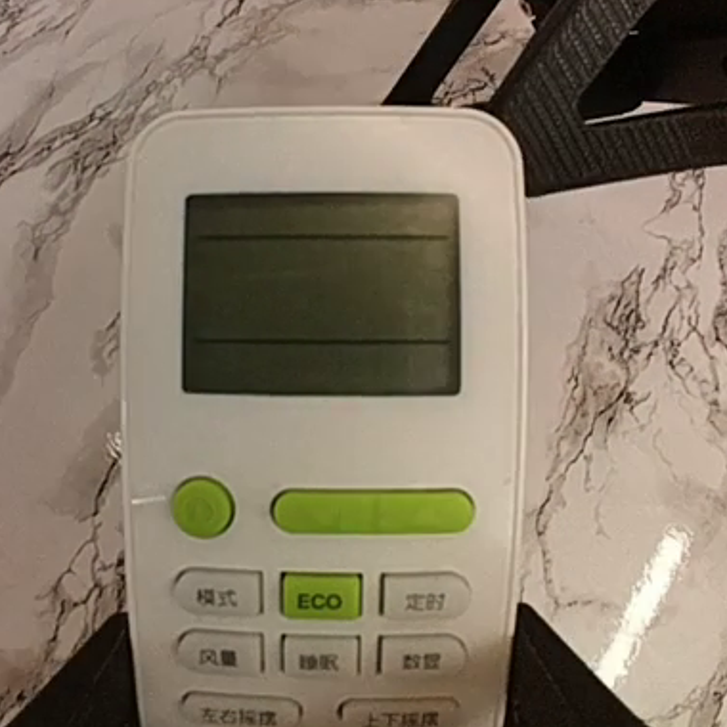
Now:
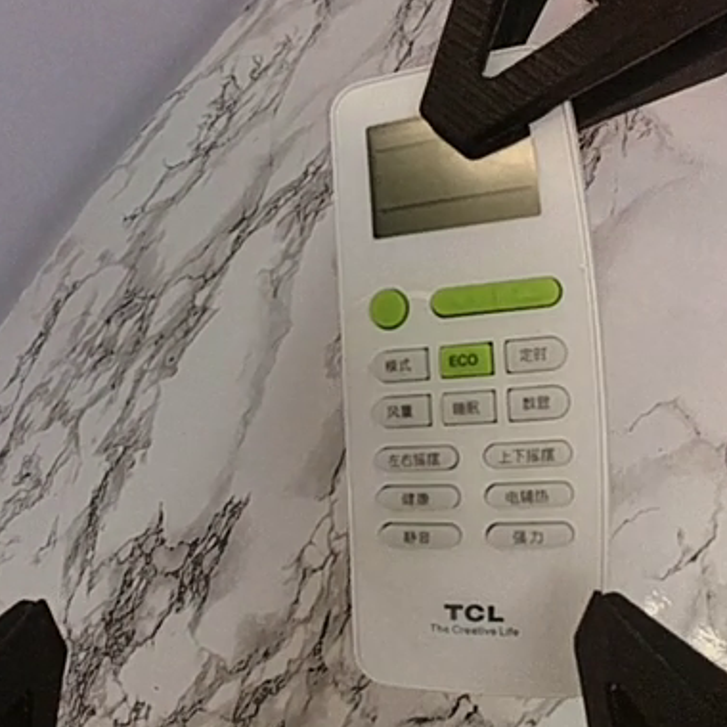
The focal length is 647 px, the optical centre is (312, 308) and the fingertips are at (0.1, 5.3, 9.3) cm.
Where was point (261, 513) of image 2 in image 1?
[6, 527]
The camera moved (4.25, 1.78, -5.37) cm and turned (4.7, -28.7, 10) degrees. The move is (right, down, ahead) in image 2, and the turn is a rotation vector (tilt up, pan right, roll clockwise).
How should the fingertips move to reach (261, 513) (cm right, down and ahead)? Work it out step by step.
Match in image 1: (6, 527)
Lens distortion: too large to triangulate
Depth ≈ 30.0 cm
Right of the camera ≈ -2.5 cm
Down from the camera ≈ 9.9 cm
From the fingertips = (right, down, depth) − fingertips = (-2.5, 9.9, 30.0) − (0.1, 5.3, 9.3) = (-2.6, 4.6, 20.7) cm
Would closing now pinch that exact spot? no
